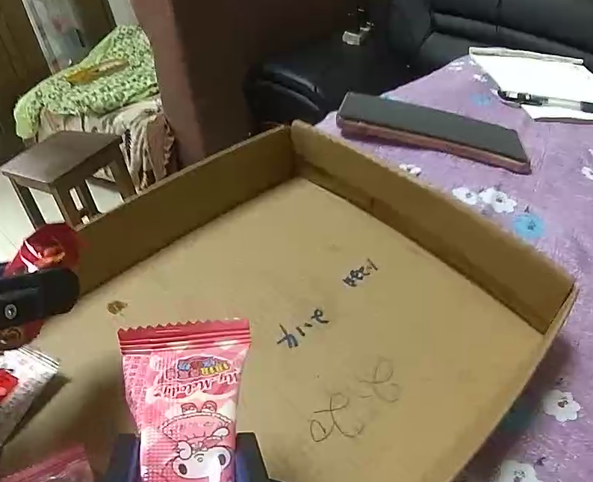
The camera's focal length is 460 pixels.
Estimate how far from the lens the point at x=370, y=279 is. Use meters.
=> around 0.237m
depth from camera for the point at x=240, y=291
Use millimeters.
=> around 234mm
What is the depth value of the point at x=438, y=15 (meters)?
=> around 1.329m
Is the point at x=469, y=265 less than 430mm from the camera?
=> yes
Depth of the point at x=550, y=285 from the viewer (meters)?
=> around 0.195m
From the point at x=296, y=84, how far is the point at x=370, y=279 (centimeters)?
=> around 109.9cm
